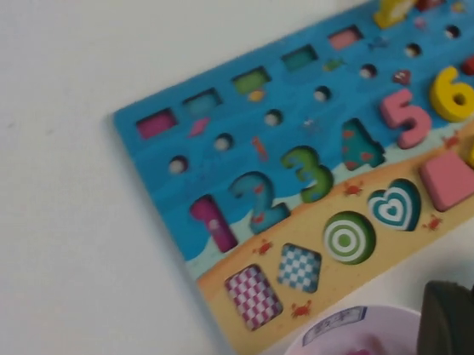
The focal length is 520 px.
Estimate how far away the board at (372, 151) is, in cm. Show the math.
True size: about 17.6 cm
Opposite edges: (310, 26), (421, 248)
Apparent size = sqrt((421 - 310)^2 + (248 - 26)^2) = 248 px
Depth = focal length * true size / apparent size = 520 * 17.6 / 248 = 36.9 cm
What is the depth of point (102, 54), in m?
0.357
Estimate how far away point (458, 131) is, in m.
0.355
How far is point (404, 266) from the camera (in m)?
0.325
